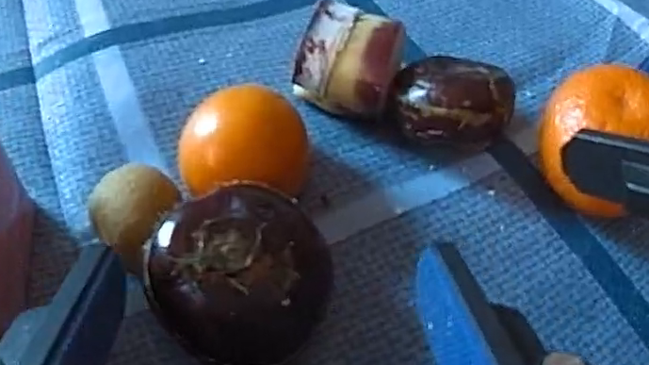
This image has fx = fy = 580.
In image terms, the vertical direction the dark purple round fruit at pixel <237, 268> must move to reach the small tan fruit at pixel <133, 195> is up.
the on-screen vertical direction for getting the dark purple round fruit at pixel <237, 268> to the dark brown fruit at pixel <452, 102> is up
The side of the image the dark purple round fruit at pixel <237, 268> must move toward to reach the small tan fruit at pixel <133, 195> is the left.
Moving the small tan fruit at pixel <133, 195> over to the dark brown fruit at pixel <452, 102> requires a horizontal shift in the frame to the right.
